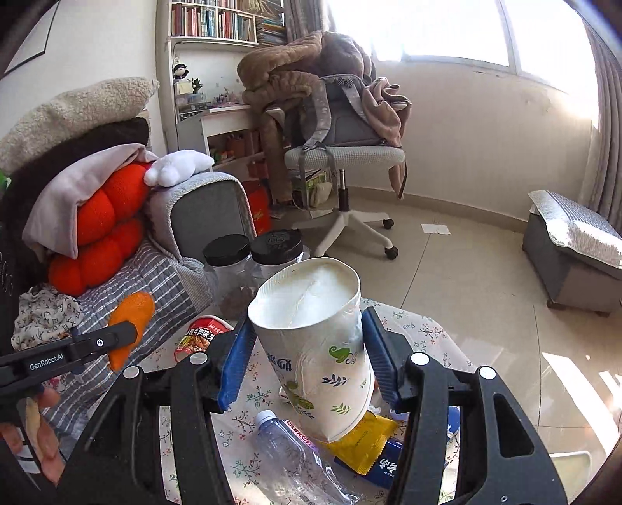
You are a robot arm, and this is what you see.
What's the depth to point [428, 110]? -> 121.8 cm.
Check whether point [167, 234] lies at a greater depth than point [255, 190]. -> No.
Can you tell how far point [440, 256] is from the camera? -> 105.2 cm.
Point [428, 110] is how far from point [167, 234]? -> 159.5 cm.
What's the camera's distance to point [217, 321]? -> 36.9 cm.
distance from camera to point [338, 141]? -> 87.4 cm.
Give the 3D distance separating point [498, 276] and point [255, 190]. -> 131.3 cm.
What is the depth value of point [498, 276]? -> 86.4 cm.
